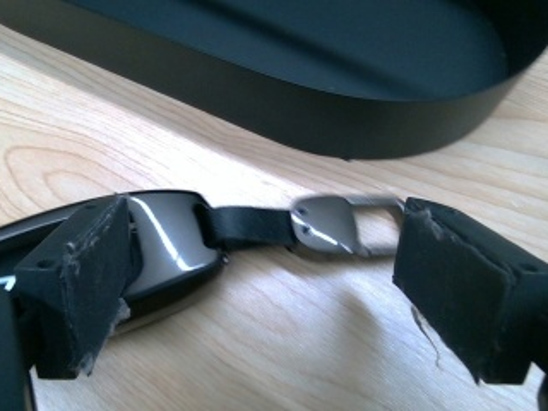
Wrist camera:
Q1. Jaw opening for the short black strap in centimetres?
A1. 1.2 cm

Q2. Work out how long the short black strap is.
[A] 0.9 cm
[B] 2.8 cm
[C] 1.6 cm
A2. B

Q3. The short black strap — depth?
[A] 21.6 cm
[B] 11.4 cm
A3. B

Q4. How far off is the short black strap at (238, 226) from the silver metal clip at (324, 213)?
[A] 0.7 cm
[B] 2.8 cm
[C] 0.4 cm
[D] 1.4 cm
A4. B

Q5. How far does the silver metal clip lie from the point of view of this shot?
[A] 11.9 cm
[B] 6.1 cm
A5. A

